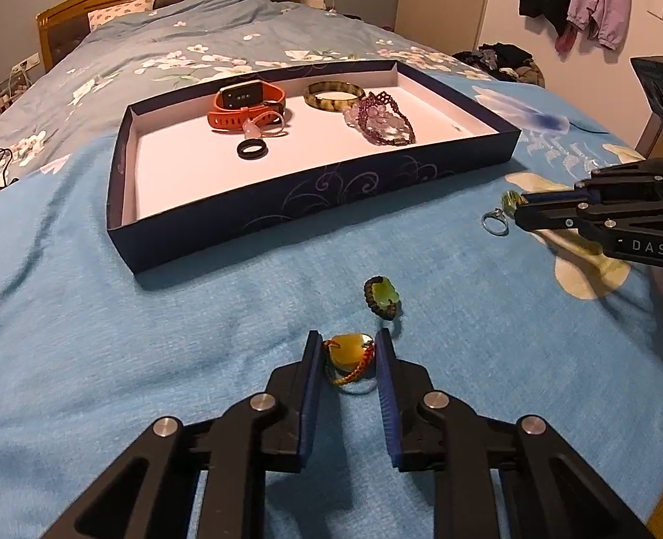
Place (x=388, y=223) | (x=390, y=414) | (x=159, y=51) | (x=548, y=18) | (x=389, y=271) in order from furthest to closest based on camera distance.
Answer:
(x=548, y=18) → (x=159, y=51) → (x=388, y=223) → (x=389, y=271) → (x=390, y=414)

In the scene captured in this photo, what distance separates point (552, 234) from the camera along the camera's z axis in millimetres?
186

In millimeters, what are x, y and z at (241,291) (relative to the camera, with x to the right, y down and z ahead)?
(-43, 11, 149)

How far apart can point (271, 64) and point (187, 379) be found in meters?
0.678

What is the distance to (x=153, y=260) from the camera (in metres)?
0.151

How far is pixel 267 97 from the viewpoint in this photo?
0.902 ft

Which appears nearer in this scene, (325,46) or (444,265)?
(444,265)

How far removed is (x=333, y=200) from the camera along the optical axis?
18.3 cm

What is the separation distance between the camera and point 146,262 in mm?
150

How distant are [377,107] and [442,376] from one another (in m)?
0.215

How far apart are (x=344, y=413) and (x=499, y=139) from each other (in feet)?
0.727

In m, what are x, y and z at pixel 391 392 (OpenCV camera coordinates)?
(0.017, 0.036, 0.088)

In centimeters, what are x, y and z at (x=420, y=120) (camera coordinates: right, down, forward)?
(8.4, -14.0, 27.4)

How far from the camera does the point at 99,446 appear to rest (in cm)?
9.3

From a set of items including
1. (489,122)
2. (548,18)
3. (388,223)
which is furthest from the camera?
(548,18)

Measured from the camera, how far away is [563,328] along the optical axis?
0.459 feet

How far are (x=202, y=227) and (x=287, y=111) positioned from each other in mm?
173

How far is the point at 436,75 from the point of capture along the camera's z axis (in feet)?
1.165

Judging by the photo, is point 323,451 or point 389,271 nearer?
point 323,451

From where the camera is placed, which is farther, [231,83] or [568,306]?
[231,83]

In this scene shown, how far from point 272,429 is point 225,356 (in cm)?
5.9

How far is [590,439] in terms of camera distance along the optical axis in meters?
0.100

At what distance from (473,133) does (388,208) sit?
15.5 centimetres
